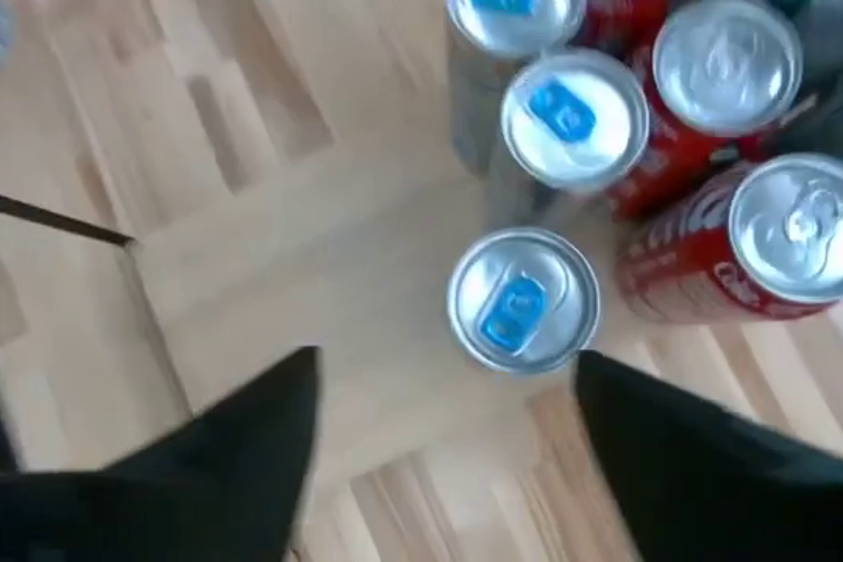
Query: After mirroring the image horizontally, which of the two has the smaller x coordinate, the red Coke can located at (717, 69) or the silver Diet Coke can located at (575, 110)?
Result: The red Coke can
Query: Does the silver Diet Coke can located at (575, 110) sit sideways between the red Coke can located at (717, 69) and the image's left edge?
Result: Yes
